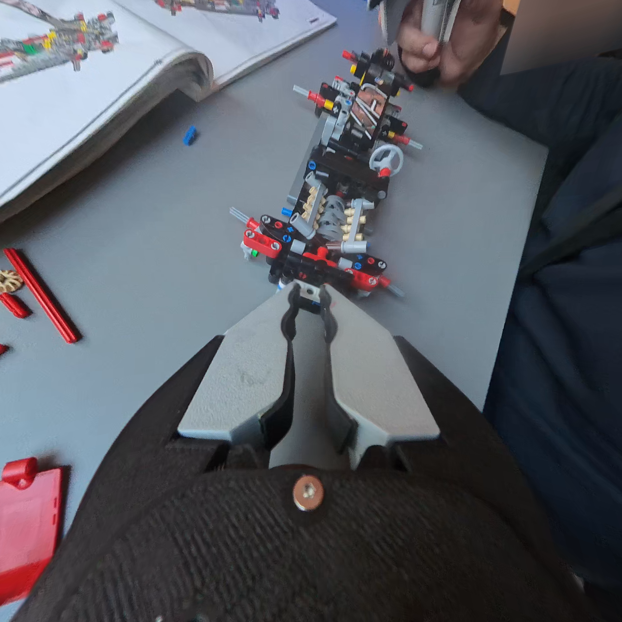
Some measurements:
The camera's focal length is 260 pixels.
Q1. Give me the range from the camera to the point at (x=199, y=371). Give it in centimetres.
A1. About 8.0cm.

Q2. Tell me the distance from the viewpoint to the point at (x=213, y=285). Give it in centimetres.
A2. 16.4cm from the camera.

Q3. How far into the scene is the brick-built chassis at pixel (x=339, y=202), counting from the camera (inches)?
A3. That's 6.9in.

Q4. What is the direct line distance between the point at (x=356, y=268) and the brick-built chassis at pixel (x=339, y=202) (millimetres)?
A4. They're about 48mm apart.

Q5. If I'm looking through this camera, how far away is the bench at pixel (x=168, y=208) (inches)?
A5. 6.9in or so.

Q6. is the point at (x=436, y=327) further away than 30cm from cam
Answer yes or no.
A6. No

